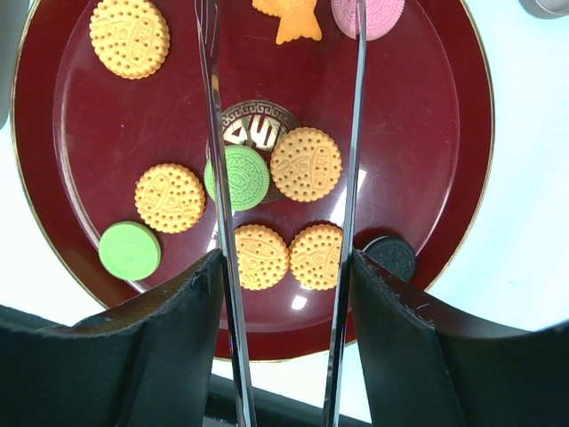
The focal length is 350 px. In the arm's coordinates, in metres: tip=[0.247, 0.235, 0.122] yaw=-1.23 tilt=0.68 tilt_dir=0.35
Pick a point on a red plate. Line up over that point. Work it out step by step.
Red plate: at (93, 128)
Going straight down, the gripper lands at: (288, 210)
Offset right in the picture ≈ -0.131 m
Offset up in the picture ≈ 0.058 m
Picture right, in the arm's axes = (cos(yaw), sin(yaw)) = (cos(-1.23), sin(-1.23)) = (0.334, -0.942)
Picture up, in the arm's axes = (-sin(yaw), cos(yaw)) = (0.942, 0.334)
Move = offset right × picture right + offset up × picture up = -0.131 × (0.334, -0.942) + 0.058 × (0.942, 0.334) = (0.011, 0.143) m
New position = tip + move = (0.247, 0.235) + (0.011, 0.143) = (0.258, 0.378) m
Distance to move = √(0.011² + 0.143²) = 0.143 m
Already lined up (within 0.02 m)? 0.143 ≥ 0.02, so no
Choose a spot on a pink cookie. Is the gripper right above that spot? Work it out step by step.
Pink cookie: at (382, 12)
Going straight down, the gripper lands at: (288, 210)
Offset right in the picture ≈ 0.060 m
Offset up in the picture ≈ 0.126 m
Picture right, in the arm's axes = (cos(yaw), sin(yaw)) = (cos(-1.23), sin(-1.23)) = (0.334, -0.942)
Picture up, in the arm's axes = (-sin(yaw), cos(yaw)) = (0.942, 0.334)
Move = offset right × picture right + offset up × picture up = 0.060 × (0.334, -0.942) + 0.126 × (0.942, 0.334) = (0.139, -0.014) m
New position = tip + move = (0.247, 0.235) + (0.139, -0.014) = (0.386, 0.221) m
Distance to move = √(0.139² + (-0.014)²) = 0.140 m
Lined up (within 0.02 m)? 0.140 ≥ 0.02, so no
